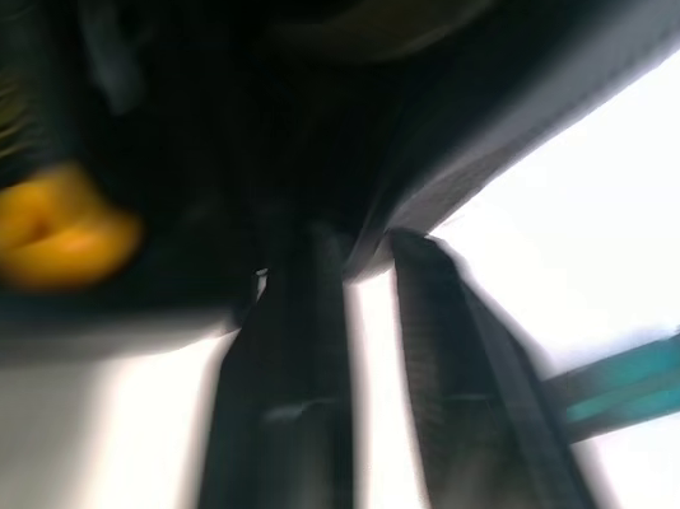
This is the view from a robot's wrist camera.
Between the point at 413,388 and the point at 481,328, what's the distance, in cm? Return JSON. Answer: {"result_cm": 1.3}
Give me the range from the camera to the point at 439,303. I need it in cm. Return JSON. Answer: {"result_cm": 7.2}
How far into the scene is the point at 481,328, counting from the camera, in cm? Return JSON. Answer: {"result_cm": 6.8}
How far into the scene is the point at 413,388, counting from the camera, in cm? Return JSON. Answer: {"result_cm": 7.1}
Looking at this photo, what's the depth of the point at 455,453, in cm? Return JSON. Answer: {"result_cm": 6.4}
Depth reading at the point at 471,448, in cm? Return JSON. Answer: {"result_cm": 6.2}
